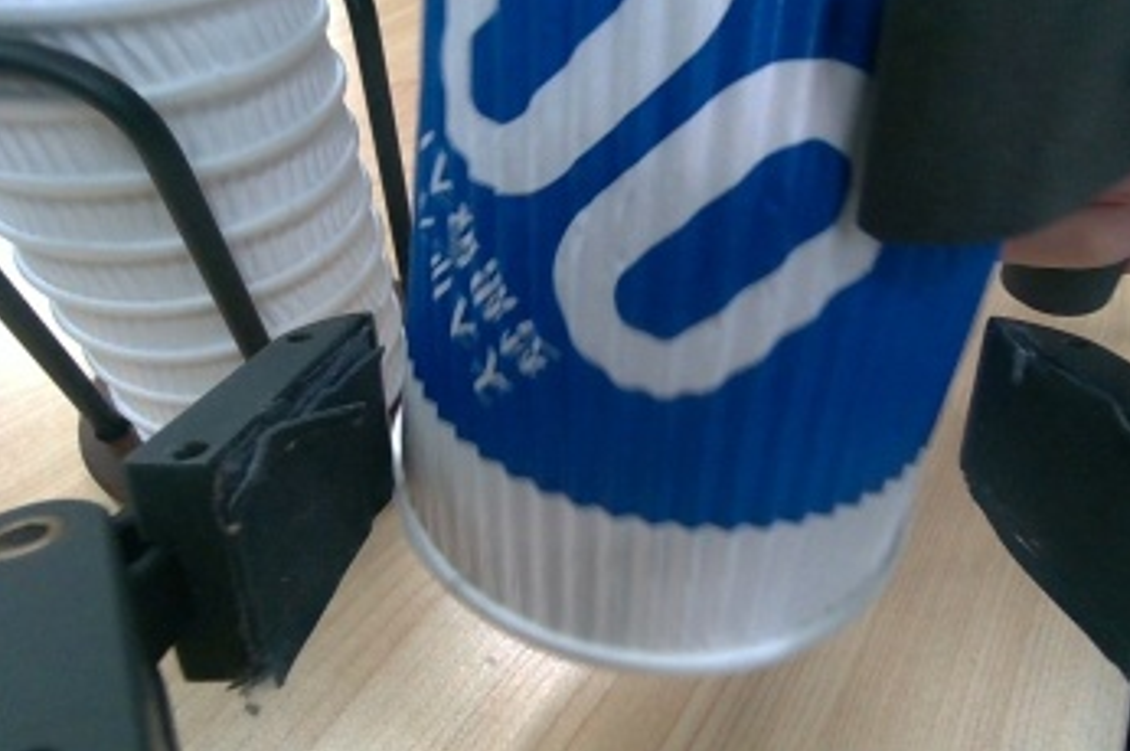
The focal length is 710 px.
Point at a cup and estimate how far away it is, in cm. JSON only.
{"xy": [684, 351], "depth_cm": 6.1}
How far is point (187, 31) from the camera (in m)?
0.121
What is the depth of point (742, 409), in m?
0.063
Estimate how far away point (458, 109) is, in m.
0.064
